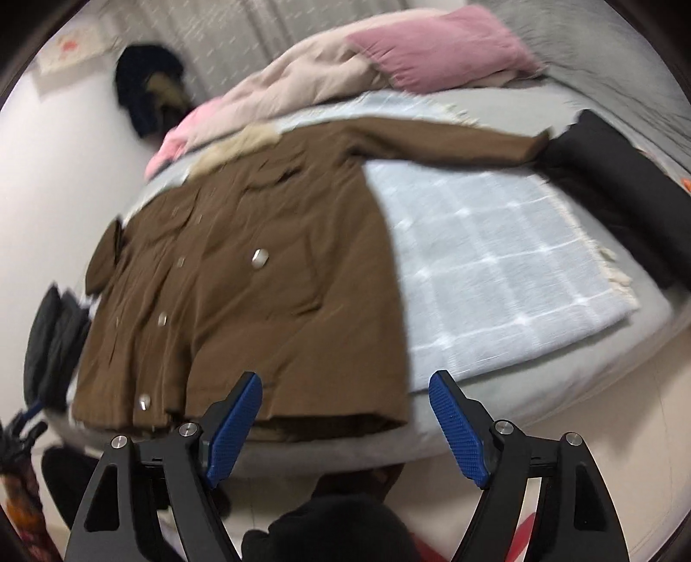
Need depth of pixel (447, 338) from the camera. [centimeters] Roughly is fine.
Roughly 20 cm.
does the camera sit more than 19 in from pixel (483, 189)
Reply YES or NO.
NO.
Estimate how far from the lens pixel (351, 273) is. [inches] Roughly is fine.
It's 9 in away.
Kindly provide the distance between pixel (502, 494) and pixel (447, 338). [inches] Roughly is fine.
About 6 in.
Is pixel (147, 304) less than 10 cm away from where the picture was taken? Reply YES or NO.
NO.
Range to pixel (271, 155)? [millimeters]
I'd estimate 449 mm.
